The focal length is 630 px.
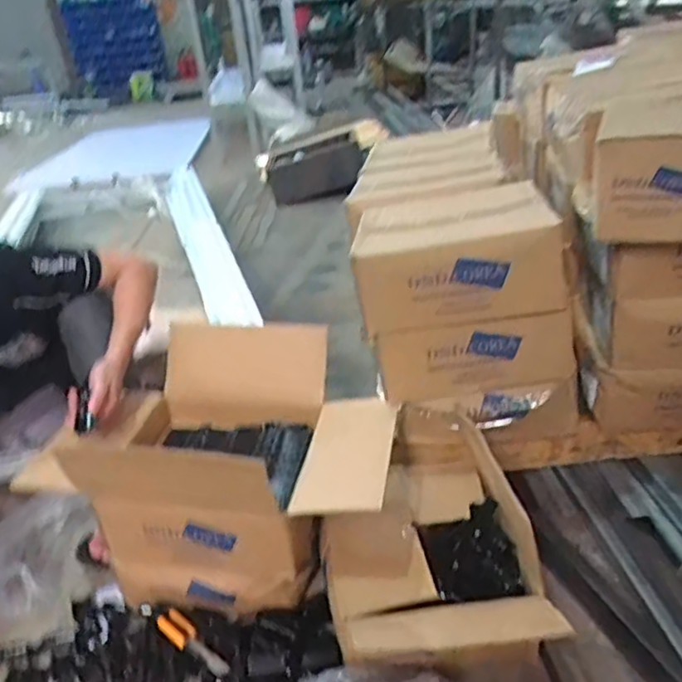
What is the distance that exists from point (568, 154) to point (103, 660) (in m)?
1.174

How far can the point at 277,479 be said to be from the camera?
105.4cm

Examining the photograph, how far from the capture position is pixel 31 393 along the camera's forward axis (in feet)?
4.305

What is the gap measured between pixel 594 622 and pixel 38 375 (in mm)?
1098

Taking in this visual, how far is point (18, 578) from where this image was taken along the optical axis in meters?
1.093

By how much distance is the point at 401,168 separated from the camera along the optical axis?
1481mm

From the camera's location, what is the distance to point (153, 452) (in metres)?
0.870

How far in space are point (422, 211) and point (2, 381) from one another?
884mm

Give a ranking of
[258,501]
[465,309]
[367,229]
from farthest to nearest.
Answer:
[367,229]
[465,309]
[258,501]

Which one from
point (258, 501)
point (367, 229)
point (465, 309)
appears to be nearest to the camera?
point (258, 501)

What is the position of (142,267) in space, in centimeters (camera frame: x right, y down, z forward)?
(-37.4, -13.8, 119.2)

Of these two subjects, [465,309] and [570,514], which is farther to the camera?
[570,514]

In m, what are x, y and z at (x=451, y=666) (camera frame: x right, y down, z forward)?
(0.156, 0.460, 0.894)

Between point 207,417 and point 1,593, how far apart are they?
17.77 inches

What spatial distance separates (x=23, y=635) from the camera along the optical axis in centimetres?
104.8

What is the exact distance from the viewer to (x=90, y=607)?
107.6cm

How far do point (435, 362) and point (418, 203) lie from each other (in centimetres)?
28.9

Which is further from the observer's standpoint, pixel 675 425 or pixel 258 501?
pixel 675 425

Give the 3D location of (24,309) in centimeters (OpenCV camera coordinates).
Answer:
(-55.1, -5.6, 110.2)

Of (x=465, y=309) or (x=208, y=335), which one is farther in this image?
(x=208, y=335)

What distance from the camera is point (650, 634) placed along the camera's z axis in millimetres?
917

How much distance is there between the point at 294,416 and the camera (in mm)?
1177

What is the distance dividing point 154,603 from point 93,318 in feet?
1.680
